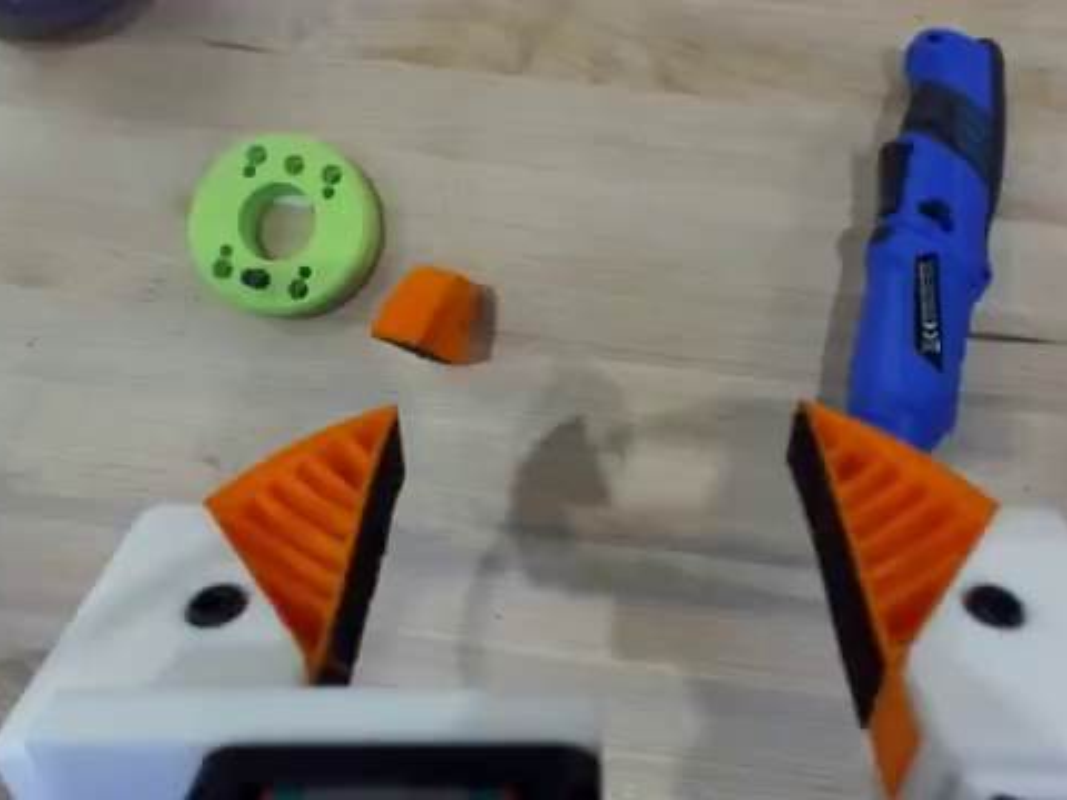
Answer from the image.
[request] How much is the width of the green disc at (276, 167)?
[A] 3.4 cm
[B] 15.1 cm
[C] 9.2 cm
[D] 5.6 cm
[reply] [C] 9.2 cm
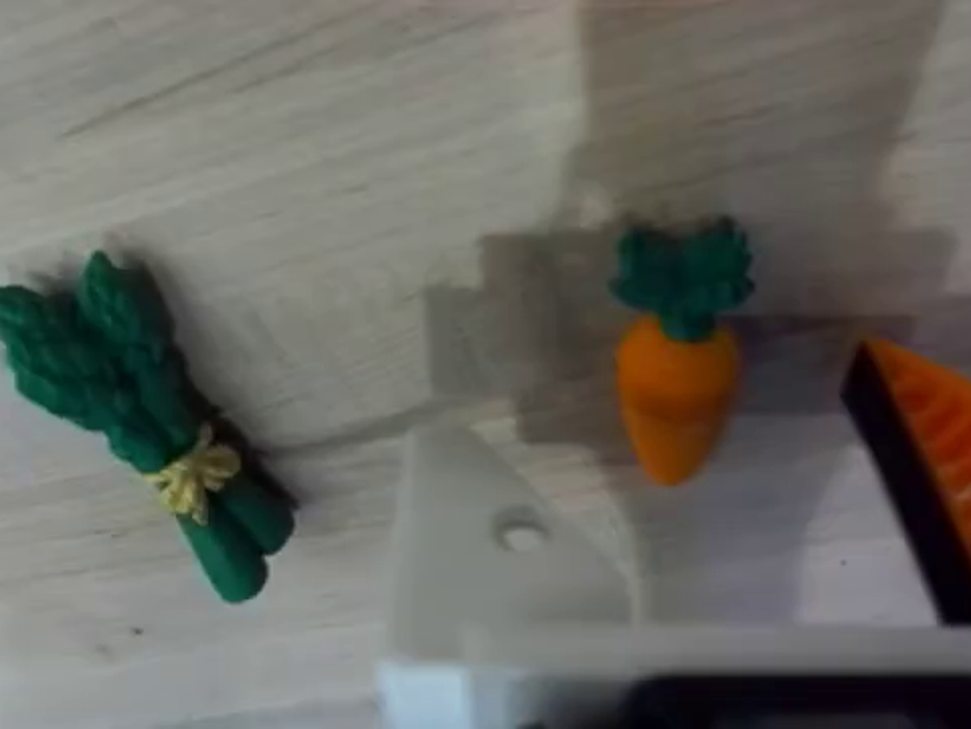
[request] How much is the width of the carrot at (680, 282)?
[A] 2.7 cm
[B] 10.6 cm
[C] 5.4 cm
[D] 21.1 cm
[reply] [A] 2.7 cm
